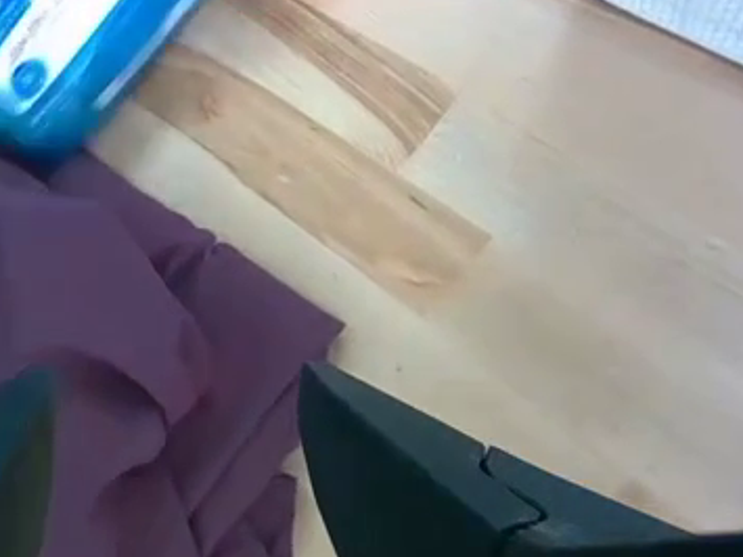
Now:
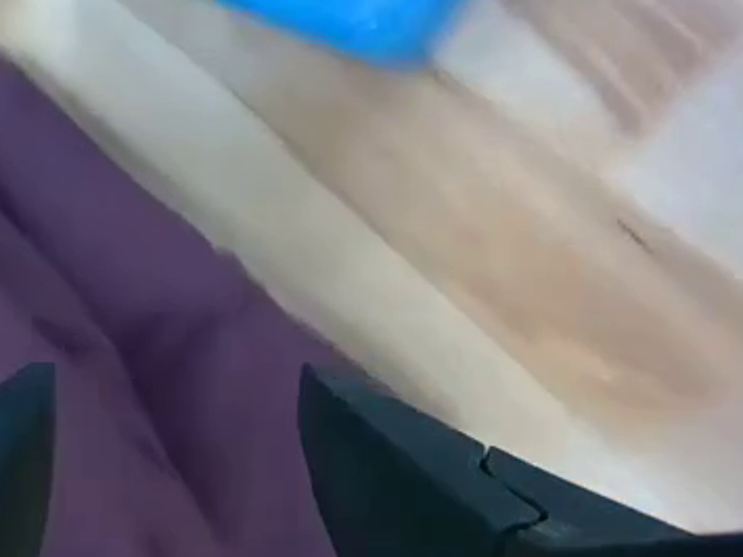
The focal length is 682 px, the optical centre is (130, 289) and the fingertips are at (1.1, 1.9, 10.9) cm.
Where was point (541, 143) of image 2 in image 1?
[364, 155]
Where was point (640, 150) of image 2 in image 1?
[413, 157]
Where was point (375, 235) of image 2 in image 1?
[283, 215]
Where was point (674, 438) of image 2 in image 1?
[453, 307]
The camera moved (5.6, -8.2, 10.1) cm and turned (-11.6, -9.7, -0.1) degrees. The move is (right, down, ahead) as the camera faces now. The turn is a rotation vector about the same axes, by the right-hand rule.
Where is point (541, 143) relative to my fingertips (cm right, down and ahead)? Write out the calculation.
Same point in image 1: (364, 155)
Lens distortion: small
With the camera's turn undone = (364, 155) rotated by (11.6, 9.7, 0.1) degrees = (525, -14)
Disparity in y = -14 - 143 = -157 px
Pixels from centre = -14 - 289 = -303 px
Depth = (focal length * move down - pixels from centre * move ahead) / disparity = (682 * (-8.2) - (-303) * 10.1) / (-157) = (-5592.4 - (-3060.3)) / (-157) = -2532.1 / (-157) = 16.1 cm
Right of the camera = (x - centre x) * depth / focal length = (541 - 130) * 16.1 / 682 = 9.7 cm
Down from the camera = (y - centre y) * depth / focal length = (143 - 289) * 16.1 / 682 = -3.4 cm
From the fingertips = (right, down, depth) - fingertips = (9.7, -3.4, 16.1) - (1.1, 1.9, 10.9) = (8.6, -5.3, 5.2) cm
Between the fingers? no
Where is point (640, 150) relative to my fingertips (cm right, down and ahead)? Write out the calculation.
Same point in image 1: (413, 157)
Lens distortion: small
With the camera's turn undone = (413, 157) rotated by (11.6, 9.7, 0.1) degrees = (586, -15)
Disparity in y = -15 - 150 = -165 px
Pixels from centre = -15 - 289 = -304 px
Depth = (focal length * move down - pixels from centre * move ahead) / disparity = (682 * (-8.2) - (-304) * 10.1) / (-165) = (-5592.4 - (-3070.4)) / (-165) = -2522 / (-165) = 15.3 cm
Right of the camera ≈ 11.6 cm
Down from the camera ≈ -3.2 cm
From the fingertips = (right, down, depth) - fingertips = (11.6, -3.2, 15.3) - (1.1, 1.9, 10.9) = (10.5, -5.1, 4.4) cm
Between the fingers? no
